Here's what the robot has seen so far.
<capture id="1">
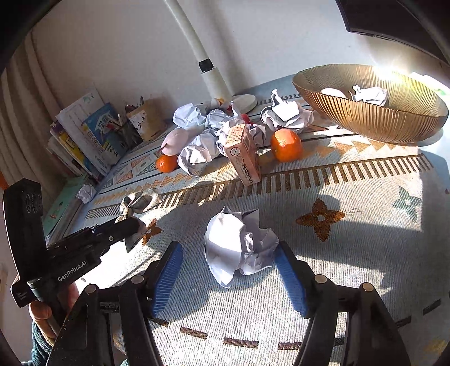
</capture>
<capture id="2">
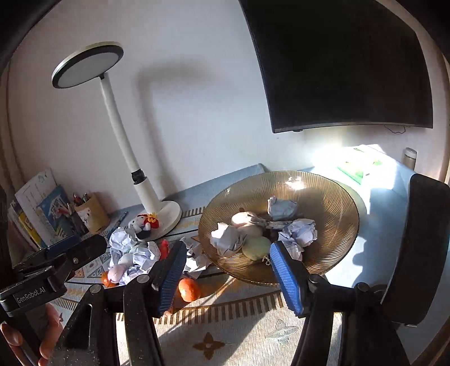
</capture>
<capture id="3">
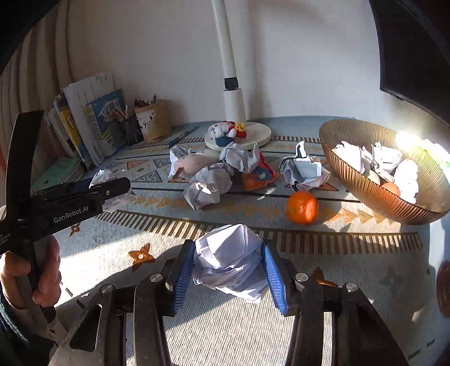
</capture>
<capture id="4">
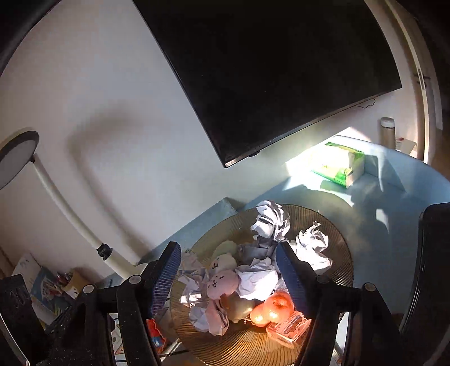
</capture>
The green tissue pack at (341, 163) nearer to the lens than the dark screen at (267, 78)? no
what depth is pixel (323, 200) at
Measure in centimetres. 35.5cm
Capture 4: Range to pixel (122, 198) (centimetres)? 37.3cm
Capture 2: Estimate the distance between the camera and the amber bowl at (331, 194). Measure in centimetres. 29.2cm
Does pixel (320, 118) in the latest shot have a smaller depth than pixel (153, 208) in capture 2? yes
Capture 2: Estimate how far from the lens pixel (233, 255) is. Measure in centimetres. 25.8cm
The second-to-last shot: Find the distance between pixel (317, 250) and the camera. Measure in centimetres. 16.6cm
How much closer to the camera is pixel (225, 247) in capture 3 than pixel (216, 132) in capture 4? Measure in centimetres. 17.7cm
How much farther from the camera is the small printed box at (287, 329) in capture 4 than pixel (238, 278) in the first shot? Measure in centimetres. 2.6cm
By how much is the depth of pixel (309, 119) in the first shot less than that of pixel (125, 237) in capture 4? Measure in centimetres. 21.5cm
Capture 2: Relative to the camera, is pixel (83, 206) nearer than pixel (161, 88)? no
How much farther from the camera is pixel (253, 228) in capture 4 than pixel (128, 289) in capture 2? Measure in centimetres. 20.2cm
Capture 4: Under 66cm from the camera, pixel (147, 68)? yes
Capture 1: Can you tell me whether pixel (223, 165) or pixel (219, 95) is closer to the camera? pixel (223, 165)
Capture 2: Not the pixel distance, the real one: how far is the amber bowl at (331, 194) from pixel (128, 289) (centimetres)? 34.2cm
